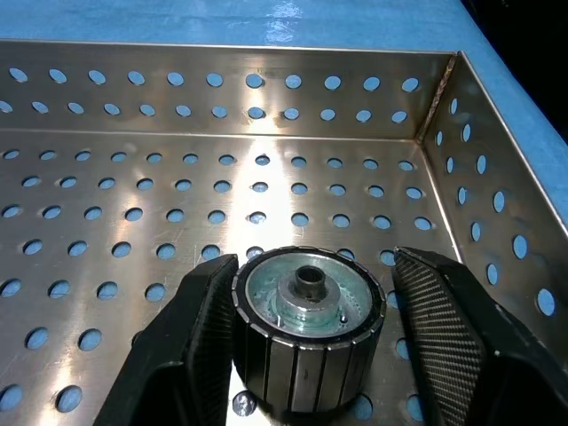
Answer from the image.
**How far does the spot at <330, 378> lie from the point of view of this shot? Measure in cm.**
about 8.2 cm

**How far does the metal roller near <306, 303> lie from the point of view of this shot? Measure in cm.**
about 8.2 cm

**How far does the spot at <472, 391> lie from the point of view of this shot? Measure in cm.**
about 6.4 cm

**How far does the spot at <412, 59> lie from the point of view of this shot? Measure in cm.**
about 14.2 cm

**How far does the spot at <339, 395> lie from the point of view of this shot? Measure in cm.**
about 8.4 cm

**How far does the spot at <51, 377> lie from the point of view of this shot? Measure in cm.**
about 9.8 cm

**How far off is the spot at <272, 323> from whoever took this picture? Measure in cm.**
about 8.0 cm

